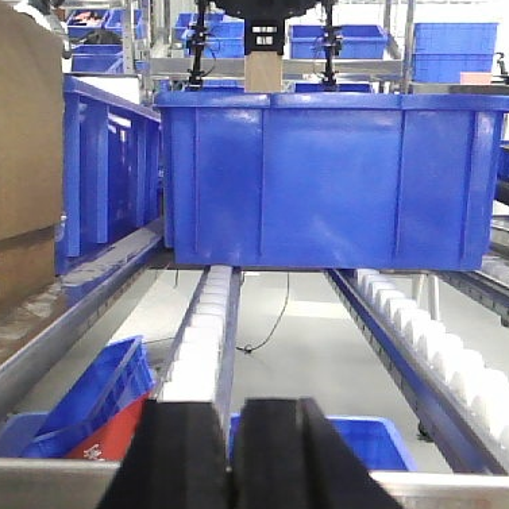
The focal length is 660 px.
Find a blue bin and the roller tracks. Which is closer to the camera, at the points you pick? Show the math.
Blue bin: pixel (331, 164), depth ≈ 65.5 cm
Roller tracks: pixel (203, 327), depth ≈ 42.2 cm
Depths: 42.2 < 65.5
Answer: roller tracks
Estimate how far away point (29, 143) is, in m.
0.455
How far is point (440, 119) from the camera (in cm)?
63.9
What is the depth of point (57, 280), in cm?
55.3
